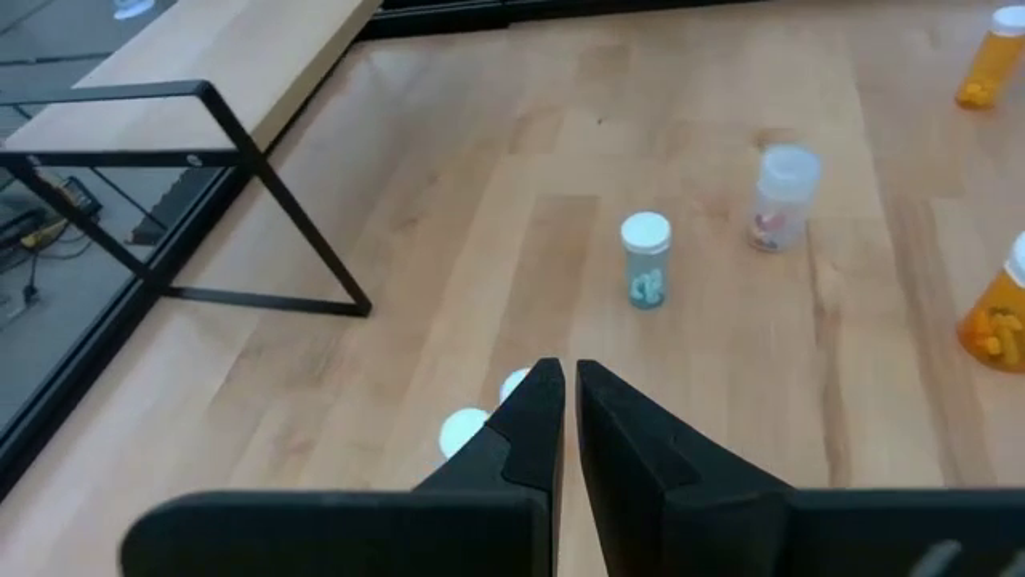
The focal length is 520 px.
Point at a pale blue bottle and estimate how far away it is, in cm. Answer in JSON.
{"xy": [646, 231], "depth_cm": 28.2}
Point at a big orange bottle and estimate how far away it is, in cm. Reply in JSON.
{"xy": [980, 82], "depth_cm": 35.6}
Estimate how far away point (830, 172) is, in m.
0.36
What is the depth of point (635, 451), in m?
0.07
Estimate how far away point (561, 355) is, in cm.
31.7
